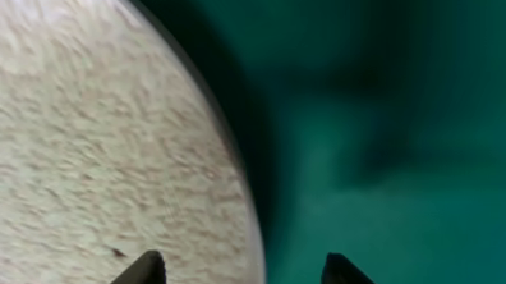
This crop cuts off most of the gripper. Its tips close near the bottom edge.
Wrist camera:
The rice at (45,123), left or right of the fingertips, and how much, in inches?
left: 2.5 in
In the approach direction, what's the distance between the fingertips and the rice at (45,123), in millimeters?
47 mm
